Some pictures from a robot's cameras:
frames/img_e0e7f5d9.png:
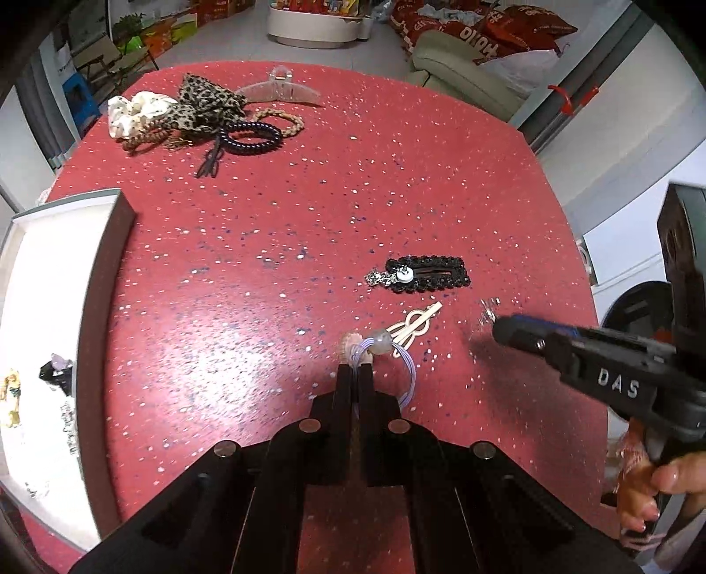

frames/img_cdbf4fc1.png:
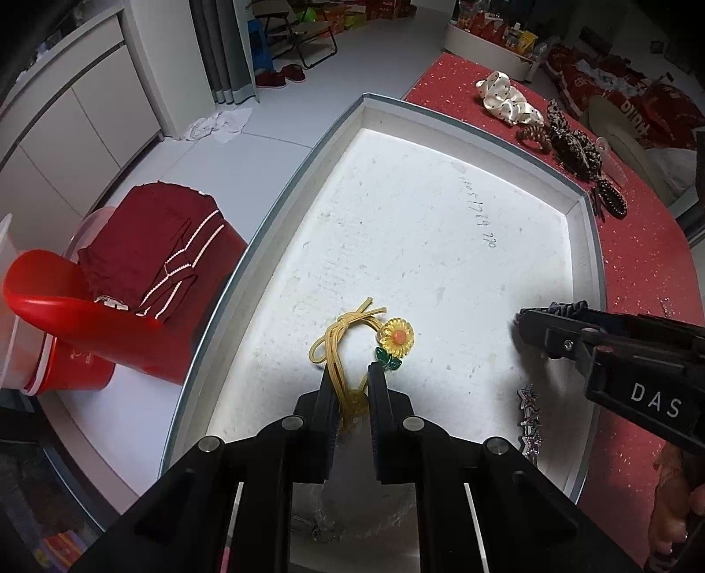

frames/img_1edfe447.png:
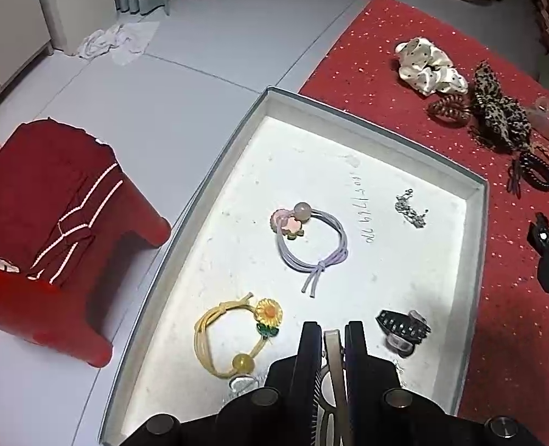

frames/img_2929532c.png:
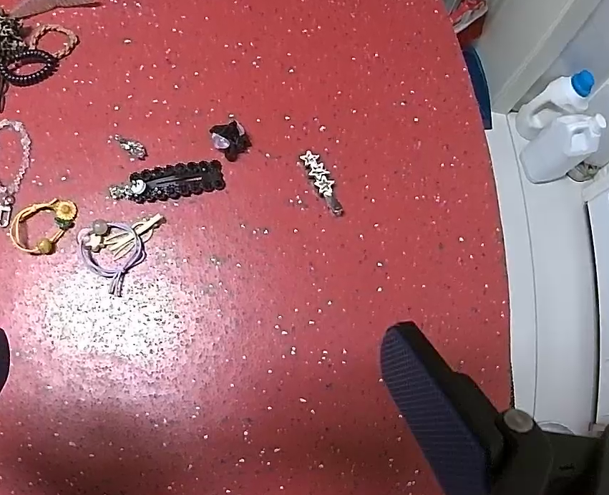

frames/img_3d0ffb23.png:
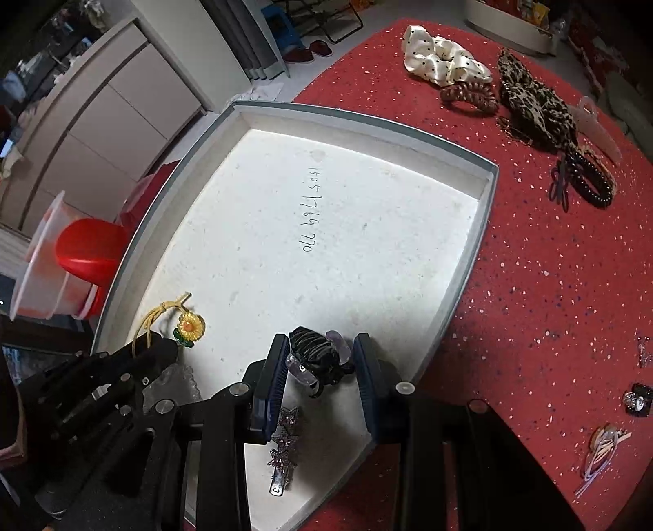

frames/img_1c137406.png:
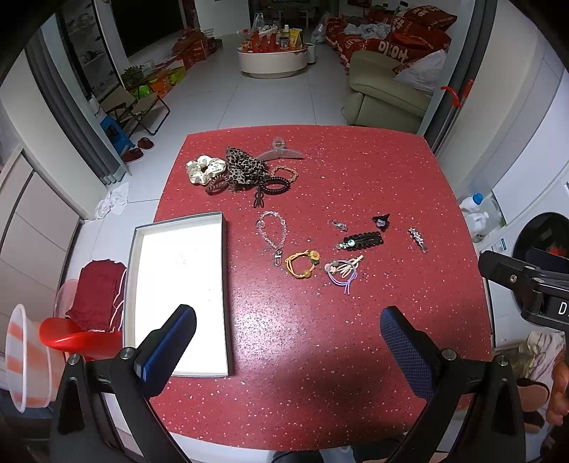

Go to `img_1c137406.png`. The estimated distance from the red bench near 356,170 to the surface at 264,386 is 48.9 cm.
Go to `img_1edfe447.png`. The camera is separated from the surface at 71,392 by 66.4 cm.
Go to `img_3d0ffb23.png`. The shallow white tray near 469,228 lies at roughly 12.9 cm from the camera.
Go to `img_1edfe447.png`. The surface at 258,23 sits 123.8 cm from the camera.
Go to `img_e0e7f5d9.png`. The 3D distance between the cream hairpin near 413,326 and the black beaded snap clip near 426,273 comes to 4.7 cm.
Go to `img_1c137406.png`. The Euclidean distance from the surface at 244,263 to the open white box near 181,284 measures 12.6 cm.
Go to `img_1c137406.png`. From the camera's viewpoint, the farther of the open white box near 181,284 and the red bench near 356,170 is the red bench.
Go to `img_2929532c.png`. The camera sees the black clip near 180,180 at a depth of 36.2 cm.
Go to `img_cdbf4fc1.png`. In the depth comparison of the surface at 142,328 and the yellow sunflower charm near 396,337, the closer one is the yellow sunflower charm near 396,337.
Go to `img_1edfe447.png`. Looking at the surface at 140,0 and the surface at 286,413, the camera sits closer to the surface at 286,413.
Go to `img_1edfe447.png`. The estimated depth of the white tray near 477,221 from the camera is 24.8 cm.
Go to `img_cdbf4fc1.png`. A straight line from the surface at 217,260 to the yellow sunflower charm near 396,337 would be 45.9 cm long.
